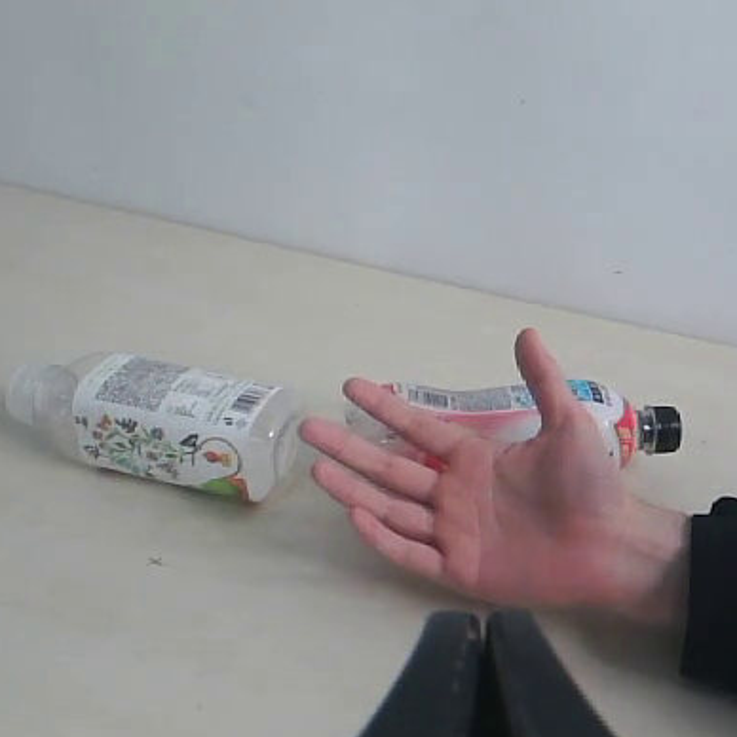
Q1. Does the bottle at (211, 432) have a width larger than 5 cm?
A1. yes

